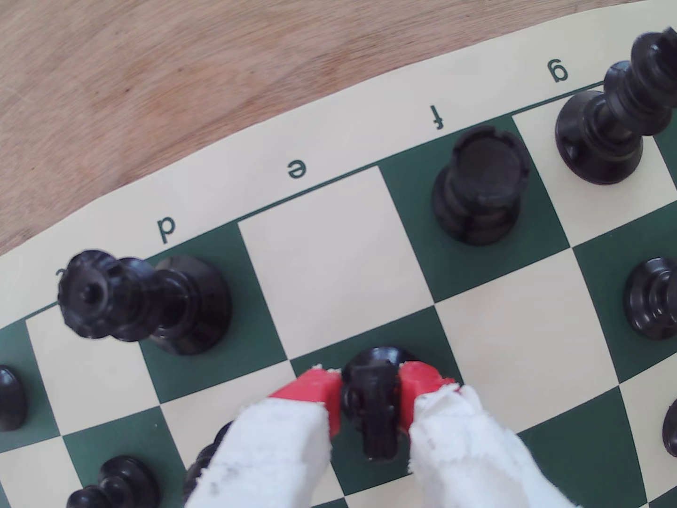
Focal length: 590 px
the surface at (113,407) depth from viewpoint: 144 millimetres
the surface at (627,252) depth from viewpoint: 132 millimetres
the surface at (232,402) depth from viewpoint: 140 millimetres
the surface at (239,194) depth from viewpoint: 146 millimetres
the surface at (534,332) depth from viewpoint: 133 millimetres
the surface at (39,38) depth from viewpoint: 164 millimetres
